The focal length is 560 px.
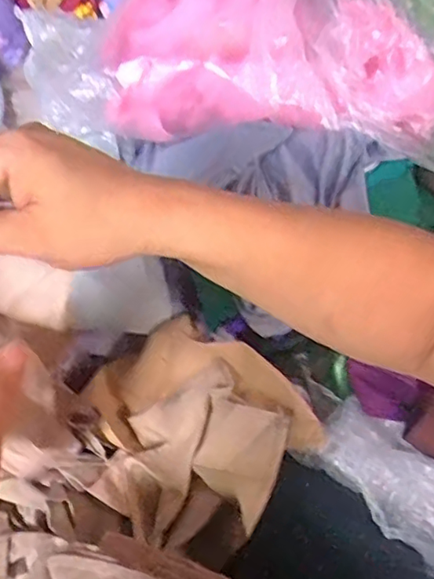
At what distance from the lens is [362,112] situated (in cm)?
59.9

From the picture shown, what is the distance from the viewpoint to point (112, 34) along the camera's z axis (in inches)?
25.35

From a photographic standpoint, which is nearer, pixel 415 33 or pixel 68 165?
pixel 68 165

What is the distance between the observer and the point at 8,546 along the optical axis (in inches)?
20.68

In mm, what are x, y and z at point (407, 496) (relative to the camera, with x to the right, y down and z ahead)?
(180, 197, 529)

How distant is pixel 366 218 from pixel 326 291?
0.050 metres

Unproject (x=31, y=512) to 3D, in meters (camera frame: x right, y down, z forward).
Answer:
(-0.199, 0.239, 0.566)

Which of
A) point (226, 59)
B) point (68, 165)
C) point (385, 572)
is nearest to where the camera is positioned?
point (68, 165)

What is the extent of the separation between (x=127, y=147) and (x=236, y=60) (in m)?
0.251

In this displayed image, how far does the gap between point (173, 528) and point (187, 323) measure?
0.776 ft

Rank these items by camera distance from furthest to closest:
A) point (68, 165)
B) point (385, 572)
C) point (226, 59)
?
point (226, 59), point (385, 572), point (68, 165)

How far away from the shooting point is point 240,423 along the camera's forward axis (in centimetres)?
59.4

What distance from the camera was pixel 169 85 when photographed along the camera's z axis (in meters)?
0.614

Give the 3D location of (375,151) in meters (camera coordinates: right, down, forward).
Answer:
(0.161, -0.139, 0.604)

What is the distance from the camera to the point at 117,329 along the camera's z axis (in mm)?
651

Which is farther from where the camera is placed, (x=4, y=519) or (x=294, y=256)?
(x=4, y=519)

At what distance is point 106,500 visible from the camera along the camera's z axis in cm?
59.4

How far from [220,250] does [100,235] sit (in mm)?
68

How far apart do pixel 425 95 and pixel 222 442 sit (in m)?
0.405

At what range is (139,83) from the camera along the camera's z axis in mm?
607

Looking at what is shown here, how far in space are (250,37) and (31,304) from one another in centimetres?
38.7

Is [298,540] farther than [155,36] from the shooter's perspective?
No

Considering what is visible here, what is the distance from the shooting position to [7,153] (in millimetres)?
268
